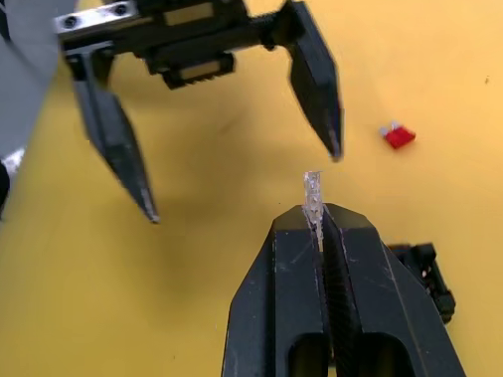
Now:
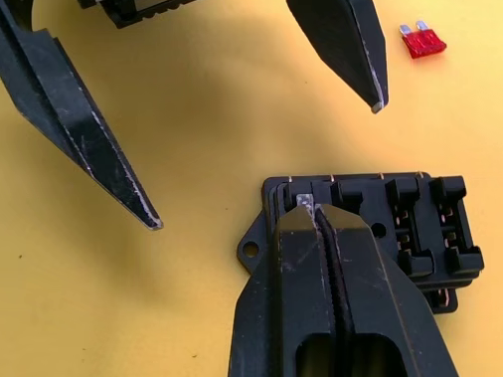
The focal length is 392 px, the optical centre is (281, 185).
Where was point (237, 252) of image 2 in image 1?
hidden
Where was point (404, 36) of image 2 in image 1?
[384, 136]
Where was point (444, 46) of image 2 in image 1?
[414, 134]
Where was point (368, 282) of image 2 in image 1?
on the gripper
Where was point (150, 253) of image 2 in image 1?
hidden
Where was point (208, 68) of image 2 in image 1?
[254, 194]
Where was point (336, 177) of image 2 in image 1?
hidden
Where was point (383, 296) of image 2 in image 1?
on the gripper
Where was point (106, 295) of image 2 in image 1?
hidden
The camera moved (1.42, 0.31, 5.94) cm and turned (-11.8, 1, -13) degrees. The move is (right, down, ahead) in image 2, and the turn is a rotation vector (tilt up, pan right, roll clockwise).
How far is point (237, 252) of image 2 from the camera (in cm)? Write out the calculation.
Match in image 1: hidden, so can't triangulate
Depth ~ 13.2 cm
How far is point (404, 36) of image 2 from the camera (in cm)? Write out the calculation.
Match in image 1: (384, 136)
Lens distortion: small
With the camera's turn undone = (384, 136) rotated by (11.8, -1, 13) degrees = (399, 77)
Shift in y = 77 - 36 = 41 px
Pixels from centre = 77 - 185 = -108 px
Depth = (focal length * move down - pixels from centre * move ahead) / shift = (392 * 0.31 - (-108) * 5.94) / 41 = (121.52 - (-641.52)) / 41 = 763.04 / 41 = 18.6 cm
